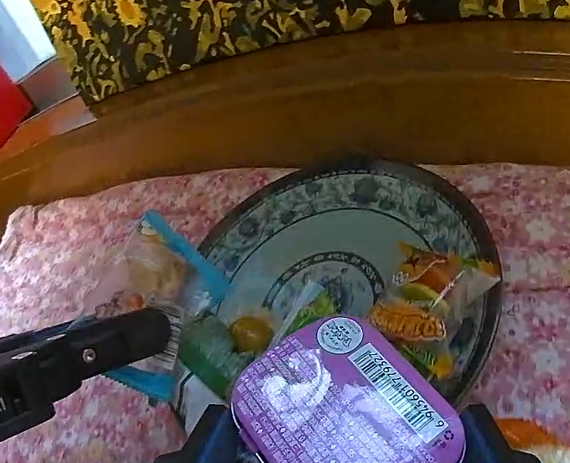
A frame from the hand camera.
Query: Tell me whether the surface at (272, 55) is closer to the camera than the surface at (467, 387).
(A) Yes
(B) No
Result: (B) No
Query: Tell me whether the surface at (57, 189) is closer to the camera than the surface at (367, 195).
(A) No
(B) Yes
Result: (A) No
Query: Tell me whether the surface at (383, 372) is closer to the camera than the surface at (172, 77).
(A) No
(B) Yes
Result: (B) Yes
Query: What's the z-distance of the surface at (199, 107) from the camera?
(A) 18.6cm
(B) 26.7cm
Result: (B) 26.7cm
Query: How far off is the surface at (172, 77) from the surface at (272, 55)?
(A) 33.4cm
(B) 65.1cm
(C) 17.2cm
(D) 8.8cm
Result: (D) 8.8cm
